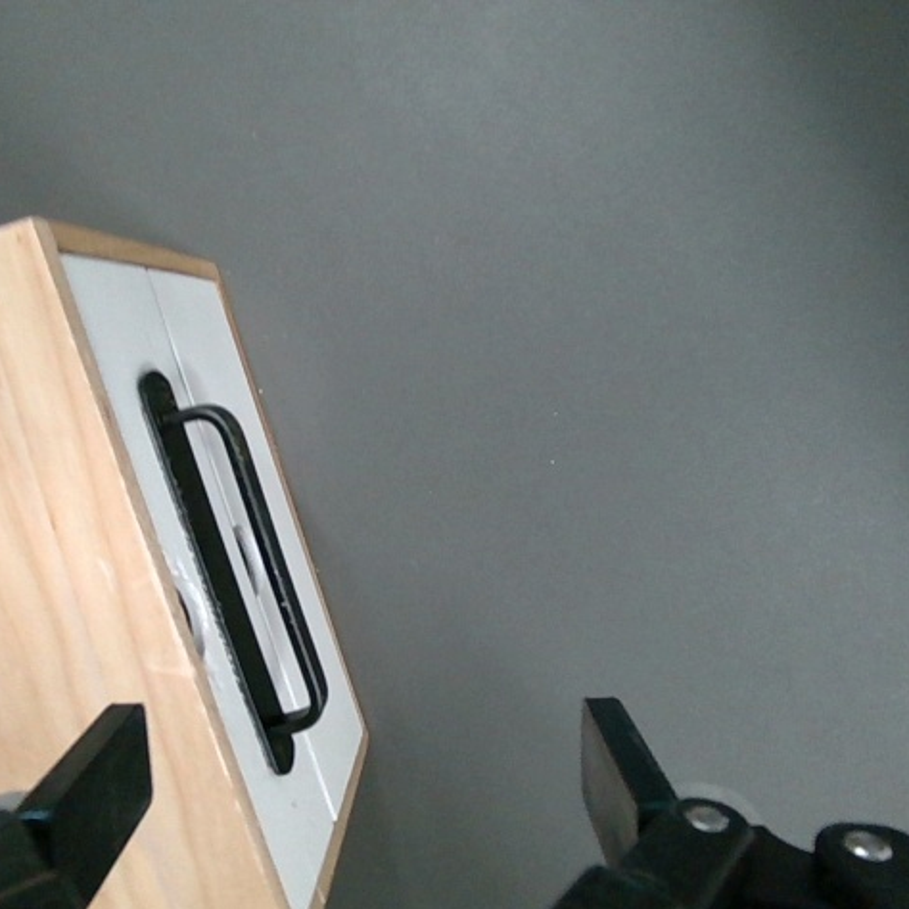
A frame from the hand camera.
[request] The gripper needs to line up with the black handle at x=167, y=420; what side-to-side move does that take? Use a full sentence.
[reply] The lateral offset of the black handle at x=167, y=420 from the gripper fingertips is 103 millimeters to the left.
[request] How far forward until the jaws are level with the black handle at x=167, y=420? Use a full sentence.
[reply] The forward offset of the black handle at x=167, y=420 from the gripper's fingertips along the approach axis is 181 millimeters.
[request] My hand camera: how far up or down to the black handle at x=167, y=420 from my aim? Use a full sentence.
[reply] In gripper coordinates, the vertical delta from the gripper's pointing axis to the black handle at x=167, y=420 is 68 millimeters up.
